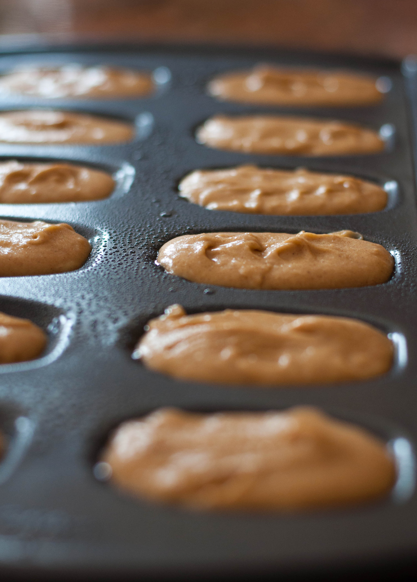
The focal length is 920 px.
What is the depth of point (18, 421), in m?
0.260
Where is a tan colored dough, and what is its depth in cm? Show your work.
Pixel: (248, 460)
Opposite edges: (103, 456), (392, 465)
Size in the image = √((392 − 103)² + (465 − 456)²) = 289 px
Real size ≈ 7.6 cm
Depth = focal length × real size / size in the image = 920 × 7.6 / 289 = 24.2 cm
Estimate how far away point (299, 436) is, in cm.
24.4
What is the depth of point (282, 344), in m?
0.285
